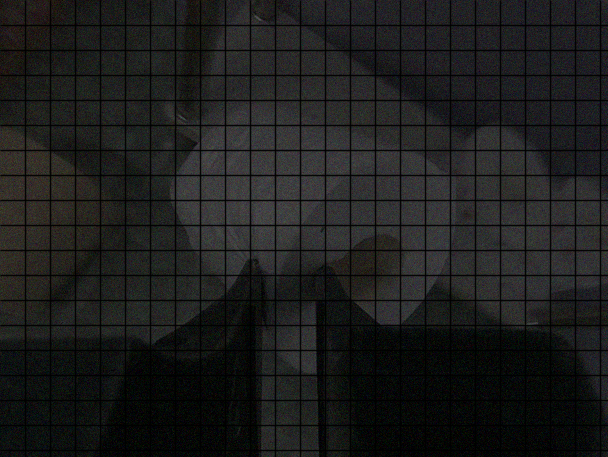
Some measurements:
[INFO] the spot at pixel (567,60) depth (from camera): 396 mm
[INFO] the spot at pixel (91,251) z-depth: 351 mm
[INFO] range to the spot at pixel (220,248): 167 mm
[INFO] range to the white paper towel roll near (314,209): 122 mm
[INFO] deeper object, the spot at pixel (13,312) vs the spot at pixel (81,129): The spot at pixel (81,129)
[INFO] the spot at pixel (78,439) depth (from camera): 29 mm
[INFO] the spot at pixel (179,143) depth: 411 mm
